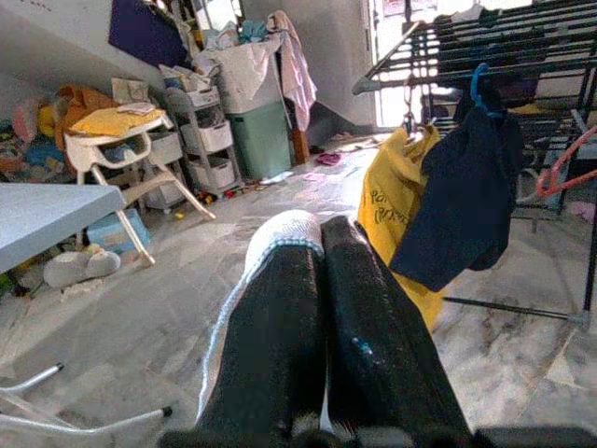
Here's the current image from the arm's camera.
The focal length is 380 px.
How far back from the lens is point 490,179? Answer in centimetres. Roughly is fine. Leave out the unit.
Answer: 69
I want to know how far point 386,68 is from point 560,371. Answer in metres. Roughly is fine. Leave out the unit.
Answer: 0.91
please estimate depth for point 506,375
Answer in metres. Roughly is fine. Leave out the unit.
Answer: 1.01
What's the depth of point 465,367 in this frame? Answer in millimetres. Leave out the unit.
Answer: 1058
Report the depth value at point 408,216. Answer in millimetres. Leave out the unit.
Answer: 756
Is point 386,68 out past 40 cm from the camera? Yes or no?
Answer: yes
